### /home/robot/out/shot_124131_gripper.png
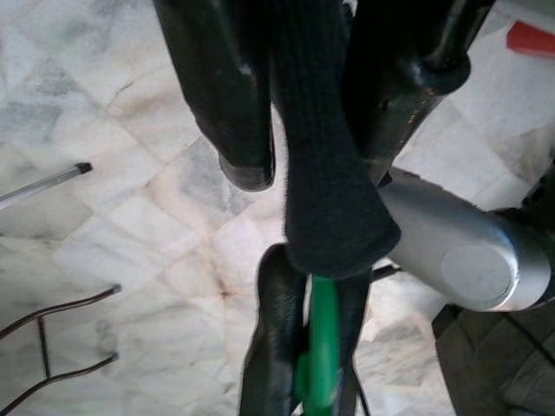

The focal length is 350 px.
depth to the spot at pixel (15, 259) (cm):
105
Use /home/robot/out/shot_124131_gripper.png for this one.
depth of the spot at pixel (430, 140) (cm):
96
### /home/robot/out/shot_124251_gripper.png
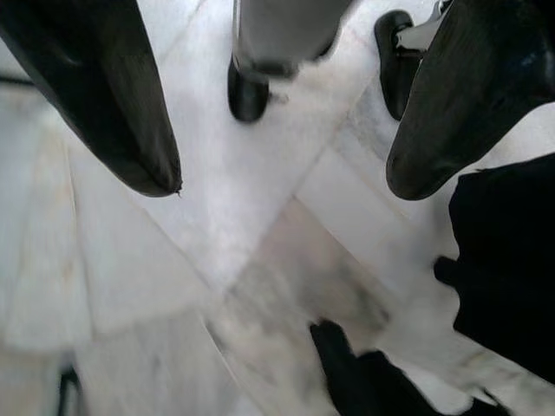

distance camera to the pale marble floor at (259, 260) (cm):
64
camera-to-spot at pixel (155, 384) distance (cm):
65
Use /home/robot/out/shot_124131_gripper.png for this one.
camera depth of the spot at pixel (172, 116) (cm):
88
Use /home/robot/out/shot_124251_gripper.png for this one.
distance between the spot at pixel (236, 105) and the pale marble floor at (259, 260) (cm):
28
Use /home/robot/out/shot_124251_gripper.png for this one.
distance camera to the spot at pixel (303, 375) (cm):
68
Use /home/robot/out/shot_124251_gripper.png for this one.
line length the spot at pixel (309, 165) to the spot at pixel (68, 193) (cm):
43
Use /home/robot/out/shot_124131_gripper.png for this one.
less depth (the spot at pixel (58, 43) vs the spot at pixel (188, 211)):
spot at pixel (58, 43)
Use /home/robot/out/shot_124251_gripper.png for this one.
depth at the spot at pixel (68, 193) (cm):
60
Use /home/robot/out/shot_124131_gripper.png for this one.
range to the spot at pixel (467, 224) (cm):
28
